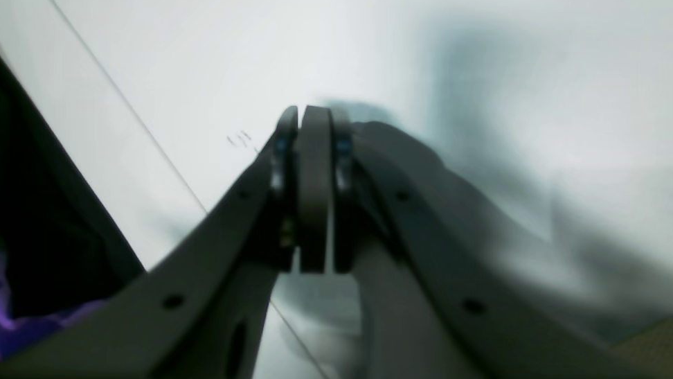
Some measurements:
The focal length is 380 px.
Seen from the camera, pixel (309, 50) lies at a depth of 12.5 cm.
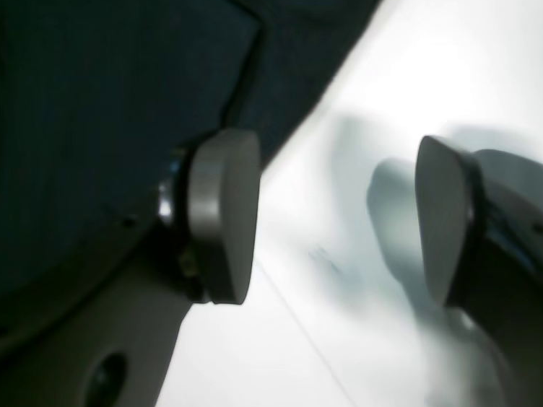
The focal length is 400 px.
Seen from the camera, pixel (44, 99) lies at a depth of 35.2 cm.
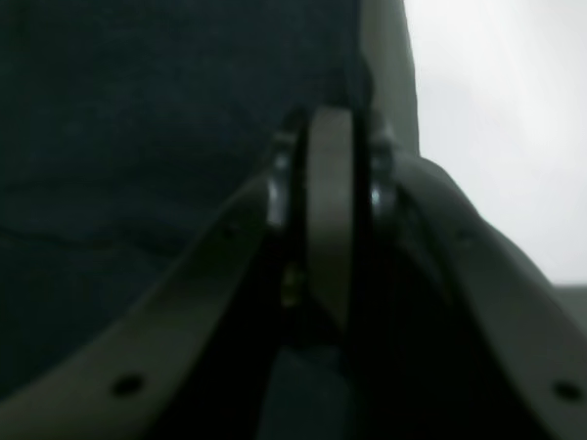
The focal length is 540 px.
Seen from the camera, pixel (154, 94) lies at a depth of 16.8 cm.
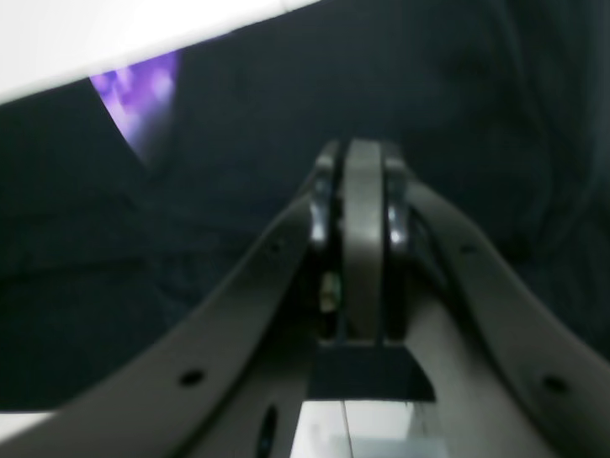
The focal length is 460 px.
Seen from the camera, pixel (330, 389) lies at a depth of 22.4 cm.
